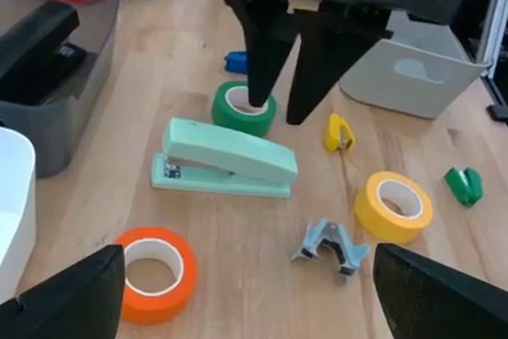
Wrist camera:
Camera's view: is rightward or leftward the way to push the mint-green stapler located at column 225, row 161 so it ends up touching the yellow tape located at column 396, row 201?
Answer:
rightward
Which object has less sideways clearance from the picture's left border, the mint-green stapler located at column 225, row 161 or the yellow tape located at column 396, row 201?
Answer:
the mint-green stapler
Hit the grey-blue stapler remover located at column 334, row 246 sideways toward the farthest side edge of the frame. Which way is that, left or right?
Answer:
left
